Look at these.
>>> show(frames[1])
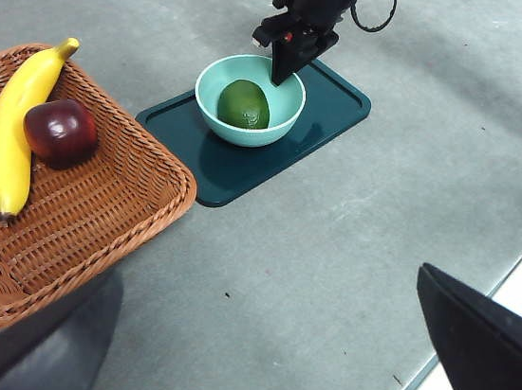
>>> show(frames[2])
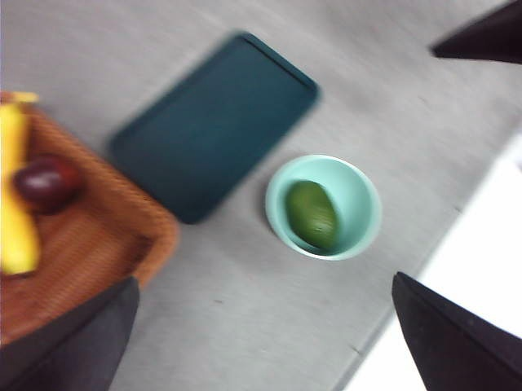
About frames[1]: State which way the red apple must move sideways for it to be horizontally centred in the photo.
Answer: right
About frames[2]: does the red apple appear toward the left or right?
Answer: left
